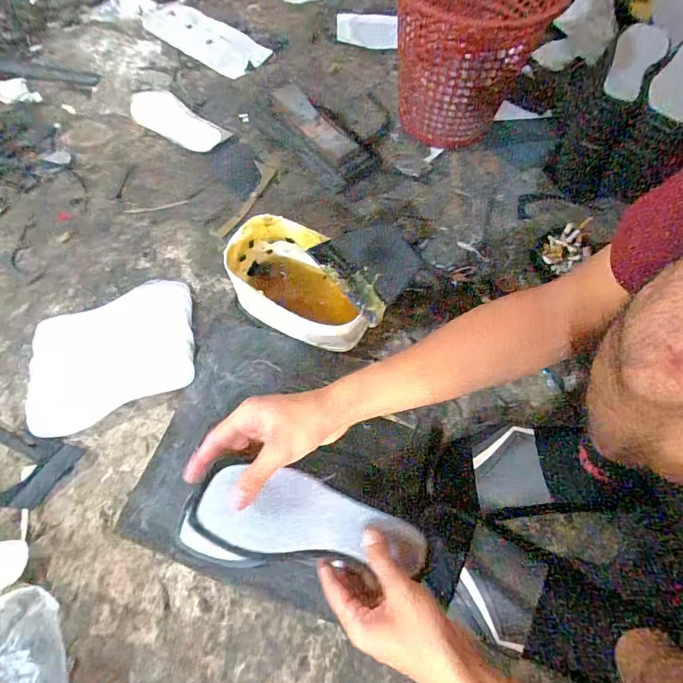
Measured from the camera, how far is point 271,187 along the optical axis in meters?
0.717

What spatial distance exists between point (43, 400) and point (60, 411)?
2.7cm

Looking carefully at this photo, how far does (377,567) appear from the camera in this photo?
1.249ft

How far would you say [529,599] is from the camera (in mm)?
446

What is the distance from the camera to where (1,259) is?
650 mm

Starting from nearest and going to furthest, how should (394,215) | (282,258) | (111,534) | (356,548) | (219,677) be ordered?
(356,548)
(219,677)
(111,534)
(282,258)
(394,215)

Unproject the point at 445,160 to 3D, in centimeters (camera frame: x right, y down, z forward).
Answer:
(18.8, -33.0, 75.2)

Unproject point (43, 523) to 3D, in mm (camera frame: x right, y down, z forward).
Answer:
(-367, 223, 522)

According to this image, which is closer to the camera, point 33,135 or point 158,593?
point 158,593

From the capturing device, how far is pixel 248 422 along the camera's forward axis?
390 millimetres

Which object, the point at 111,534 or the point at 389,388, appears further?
the point at 111,534

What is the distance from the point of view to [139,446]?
0.565m

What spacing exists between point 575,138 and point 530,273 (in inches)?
9.95

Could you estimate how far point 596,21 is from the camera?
0.872 meters

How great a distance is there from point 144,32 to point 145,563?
3.473 ft

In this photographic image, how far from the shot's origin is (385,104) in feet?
2.702

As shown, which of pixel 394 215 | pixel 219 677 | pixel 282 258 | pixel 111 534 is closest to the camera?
pixel 219 677

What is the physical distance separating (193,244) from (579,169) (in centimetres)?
64.9

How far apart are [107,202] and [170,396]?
1.296 feet

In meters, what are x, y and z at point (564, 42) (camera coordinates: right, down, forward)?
(0.476, -0.642, 0.884)

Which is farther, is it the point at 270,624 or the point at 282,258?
the point at 282,258

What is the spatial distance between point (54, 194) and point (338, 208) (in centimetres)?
50.1

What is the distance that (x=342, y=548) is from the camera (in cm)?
39.9
